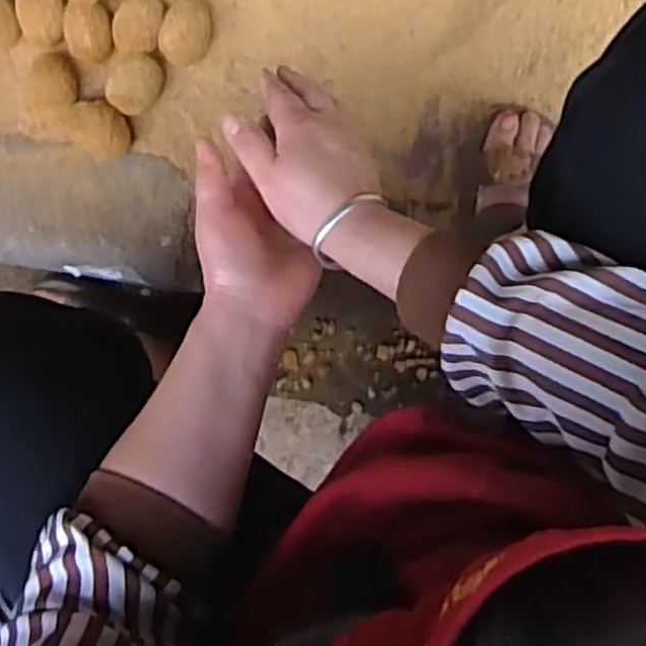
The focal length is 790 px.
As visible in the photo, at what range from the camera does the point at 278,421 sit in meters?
0.921

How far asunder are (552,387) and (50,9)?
24.68 inches

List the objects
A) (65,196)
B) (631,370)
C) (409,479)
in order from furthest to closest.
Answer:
(65,196), (409,479), (631,370)

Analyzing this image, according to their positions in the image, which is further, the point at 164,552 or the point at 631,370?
the point at 164,552

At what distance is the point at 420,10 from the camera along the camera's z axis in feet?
2.489

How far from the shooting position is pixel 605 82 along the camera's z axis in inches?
16.97

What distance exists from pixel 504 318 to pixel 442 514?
0.103 m

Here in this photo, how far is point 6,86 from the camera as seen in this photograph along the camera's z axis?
2.675ft

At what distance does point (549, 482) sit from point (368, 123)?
482 mm

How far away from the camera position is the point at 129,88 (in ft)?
2.487

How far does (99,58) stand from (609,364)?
60.4 cm

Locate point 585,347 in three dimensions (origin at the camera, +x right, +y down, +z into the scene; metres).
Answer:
(0.126, 0.011, 0.383)

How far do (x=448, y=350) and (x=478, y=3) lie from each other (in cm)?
46.5

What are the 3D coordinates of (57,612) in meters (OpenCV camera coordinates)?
(-0.132, 0.143, 0.401)

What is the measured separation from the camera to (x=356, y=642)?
28.4cm

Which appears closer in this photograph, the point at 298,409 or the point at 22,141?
the point at 22,141

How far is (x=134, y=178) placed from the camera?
2.622 feet

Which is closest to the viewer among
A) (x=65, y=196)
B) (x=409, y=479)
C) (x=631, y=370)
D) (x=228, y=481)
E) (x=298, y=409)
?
(x=631, y=370)

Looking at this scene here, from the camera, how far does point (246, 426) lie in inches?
18.48

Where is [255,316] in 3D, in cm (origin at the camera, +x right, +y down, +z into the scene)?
(-4.1, -0.4, 47.6)

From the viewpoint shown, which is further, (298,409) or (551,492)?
(298,409)

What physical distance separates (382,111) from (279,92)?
29.5cm

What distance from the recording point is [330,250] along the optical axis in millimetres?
468
